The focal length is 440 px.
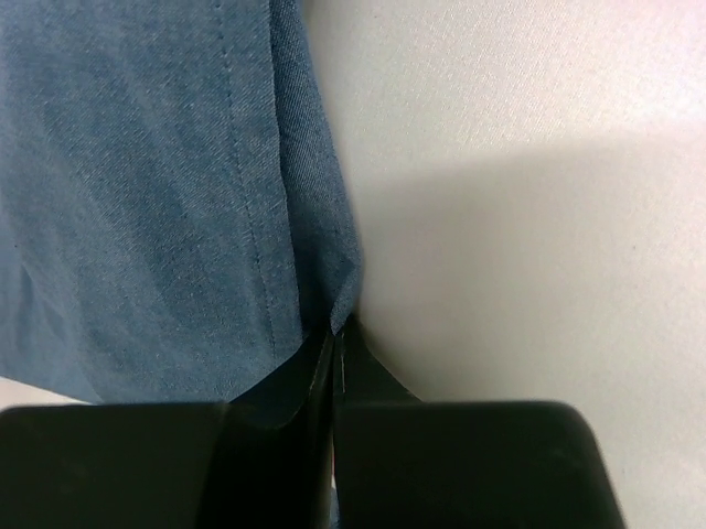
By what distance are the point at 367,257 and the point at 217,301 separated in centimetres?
5.3

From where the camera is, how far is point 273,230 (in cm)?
12.2

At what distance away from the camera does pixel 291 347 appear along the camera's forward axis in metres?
0.135

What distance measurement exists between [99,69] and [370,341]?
0.112 m

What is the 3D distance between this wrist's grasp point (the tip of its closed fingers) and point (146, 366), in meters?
0.079

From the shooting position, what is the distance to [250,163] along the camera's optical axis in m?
0.115

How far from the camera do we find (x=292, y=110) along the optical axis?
0.356ft

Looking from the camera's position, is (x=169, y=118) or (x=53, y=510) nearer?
(x=53, y=510)

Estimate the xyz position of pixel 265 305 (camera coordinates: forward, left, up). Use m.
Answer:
(0.131, 0.027, -0.011)

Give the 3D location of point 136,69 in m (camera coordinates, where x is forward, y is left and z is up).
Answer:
(0.121, 0.062, 0.056)

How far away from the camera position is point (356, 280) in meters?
0.120

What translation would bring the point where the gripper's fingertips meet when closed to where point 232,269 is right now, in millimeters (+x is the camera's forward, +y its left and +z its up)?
(-18, 32, 19)

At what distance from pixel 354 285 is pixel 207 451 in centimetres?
9.0

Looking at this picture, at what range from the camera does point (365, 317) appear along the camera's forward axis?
0.399 ft

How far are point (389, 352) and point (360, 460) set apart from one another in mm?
91

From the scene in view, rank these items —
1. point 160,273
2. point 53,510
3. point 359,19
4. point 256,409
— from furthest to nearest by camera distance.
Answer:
point 160,273, point 359,19, point 256,409, point 53,510

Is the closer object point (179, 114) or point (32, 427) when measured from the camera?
point (32, 427)

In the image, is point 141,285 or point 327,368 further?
point 141,285

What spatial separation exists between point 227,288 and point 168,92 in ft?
0.191

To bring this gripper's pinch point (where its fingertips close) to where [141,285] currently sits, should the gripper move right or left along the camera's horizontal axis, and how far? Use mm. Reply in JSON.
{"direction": "left", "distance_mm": 68}

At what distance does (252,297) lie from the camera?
132 millimetres

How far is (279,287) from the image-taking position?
0.420 feet

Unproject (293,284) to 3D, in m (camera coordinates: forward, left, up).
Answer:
(0.128, 0.018, -0.005)

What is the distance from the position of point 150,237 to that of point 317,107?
2.76 inches

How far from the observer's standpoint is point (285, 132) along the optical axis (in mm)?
111

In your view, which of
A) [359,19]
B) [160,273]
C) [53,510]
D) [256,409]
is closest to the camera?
[53,510]
